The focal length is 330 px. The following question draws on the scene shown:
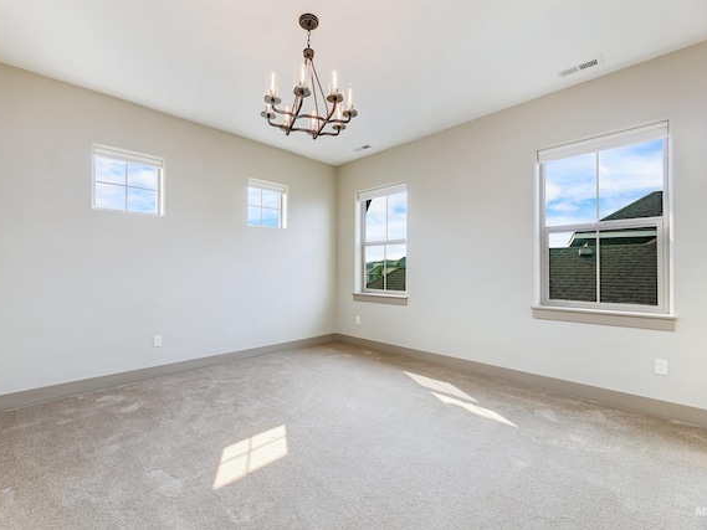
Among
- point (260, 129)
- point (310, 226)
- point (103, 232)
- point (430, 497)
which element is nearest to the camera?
point (430, 497)

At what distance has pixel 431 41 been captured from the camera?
2495 mm

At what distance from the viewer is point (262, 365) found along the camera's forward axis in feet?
13.0

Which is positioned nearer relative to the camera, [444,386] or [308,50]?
[308,50]

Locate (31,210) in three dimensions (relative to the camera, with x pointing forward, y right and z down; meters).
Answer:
(2.79, -2.77, -0.47)

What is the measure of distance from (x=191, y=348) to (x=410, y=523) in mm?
3087

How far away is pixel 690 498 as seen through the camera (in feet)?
5.79

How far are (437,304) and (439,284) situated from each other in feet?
0.80

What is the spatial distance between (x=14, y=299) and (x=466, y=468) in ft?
12.1

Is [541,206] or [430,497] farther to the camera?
[541,206]

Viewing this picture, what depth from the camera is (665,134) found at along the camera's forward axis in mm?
2764

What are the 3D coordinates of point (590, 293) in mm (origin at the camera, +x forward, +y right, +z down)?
(3173, 2186, 264)

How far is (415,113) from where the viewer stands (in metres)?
3.64

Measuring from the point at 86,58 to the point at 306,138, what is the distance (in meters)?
2.26

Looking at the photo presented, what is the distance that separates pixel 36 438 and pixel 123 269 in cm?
158

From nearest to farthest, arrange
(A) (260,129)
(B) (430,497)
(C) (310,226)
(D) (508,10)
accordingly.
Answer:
1. (B) (430,497)
2. (D) (508,10)
3. (A) (260,129)
4. (C) (310,226)

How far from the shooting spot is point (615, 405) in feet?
9.52

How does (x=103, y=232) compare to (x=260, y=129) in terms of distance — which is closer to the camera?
(x=103, y=232)

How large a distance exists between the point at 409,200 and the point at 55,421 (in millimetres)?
4158

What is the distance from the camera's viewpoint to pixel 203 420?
8.34 ft

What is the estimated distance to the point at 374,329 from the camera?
4866 mm

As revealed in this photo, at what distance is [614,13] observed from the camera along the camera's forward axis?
7.38ft

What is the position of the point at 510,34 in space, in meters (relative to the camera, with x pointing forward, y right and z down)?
(2.43, 1.11, -1.65)
